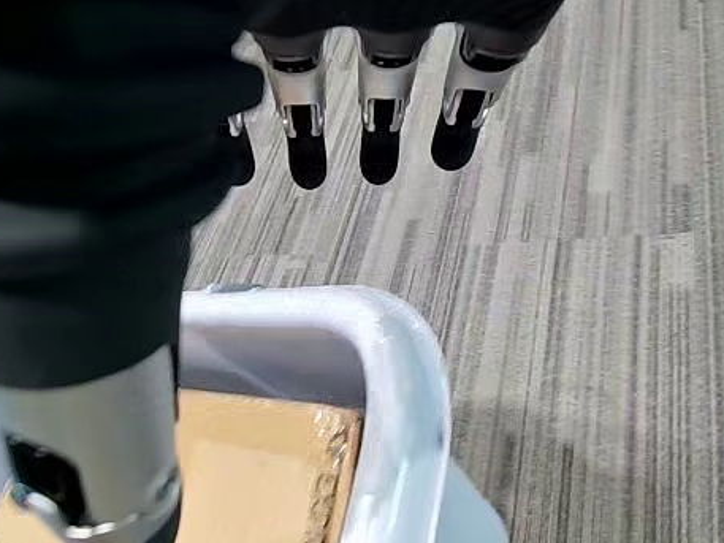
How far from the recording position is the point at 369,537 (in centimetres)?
15.2

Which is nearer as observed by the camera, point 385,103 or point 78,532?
point 78,532

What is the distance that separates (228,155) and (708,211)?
2.252 ft

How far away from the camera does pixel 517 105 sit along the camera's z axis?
32.54 inches

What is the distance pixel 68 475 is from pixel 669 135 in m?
0.781

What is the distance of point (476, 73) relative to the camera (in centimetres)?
12.9

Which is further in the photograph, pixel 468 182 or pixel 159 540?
pixel 468 182

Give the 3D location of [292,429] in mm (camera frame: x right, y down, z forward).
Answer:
(-33, 75, 239)

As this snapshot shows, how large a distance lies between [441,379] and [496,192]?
0.629 metres

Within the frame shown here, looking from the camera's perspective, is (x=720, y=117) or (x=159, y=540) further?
(x=720, y=117)

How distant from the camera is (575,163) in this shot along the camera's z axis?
0.715 metres

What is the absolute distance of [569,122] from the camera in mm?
759

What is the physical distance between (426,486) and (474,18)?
13.2 centimetres

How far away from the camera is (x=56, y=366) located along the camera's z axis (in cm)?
6.0

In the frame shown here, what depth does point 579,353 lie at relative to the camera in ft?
1.916

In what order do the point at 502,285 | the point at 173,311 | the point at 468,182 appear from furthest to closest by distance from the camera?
the point at 468,182 → the point at 502,285 → the point at 173,311

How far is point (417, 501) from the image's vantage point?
15.5 centimetres

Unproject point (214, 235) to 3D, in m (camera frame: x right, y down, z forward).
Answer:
(-0.311, -0.077, 1.051)

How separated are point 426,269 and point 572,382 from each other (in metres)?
0.258

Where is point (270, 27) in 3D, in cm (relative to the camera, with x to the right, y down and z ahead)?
(-1.7, -4.6, 9.4)

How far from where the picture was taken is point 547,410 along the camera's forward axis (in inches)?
22.47

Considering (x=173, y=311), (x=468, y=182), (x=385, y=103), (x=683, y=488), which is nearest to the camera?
(x=173, y=311)

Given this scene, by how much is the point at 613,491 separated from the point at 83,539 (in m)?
0.546
